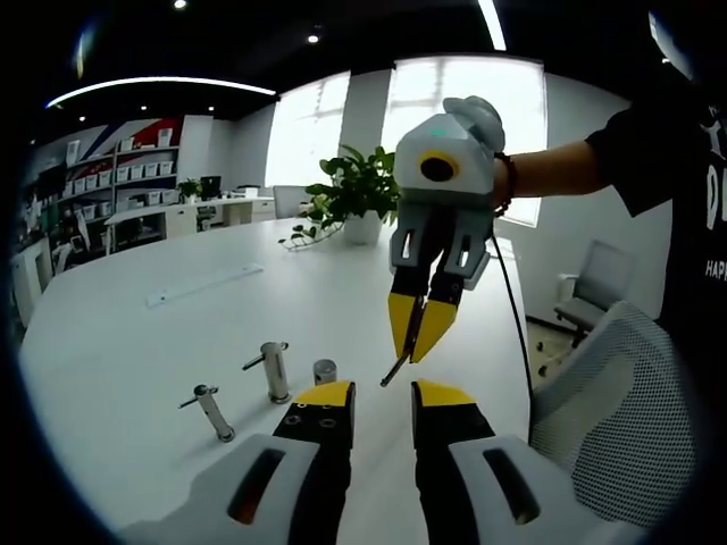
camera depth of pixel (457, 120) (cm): 13.5
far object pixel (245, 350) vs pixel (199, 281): pixel (199, 281)
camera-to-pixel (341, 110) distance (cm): 279.1
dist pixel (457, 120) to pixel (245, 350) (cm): 32.9
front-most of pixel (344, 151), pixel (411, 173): pixel (411, 173)
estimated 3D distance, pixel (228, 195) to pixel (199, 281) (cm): 356.4
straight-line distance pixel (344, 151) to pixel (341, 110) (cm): 76.0
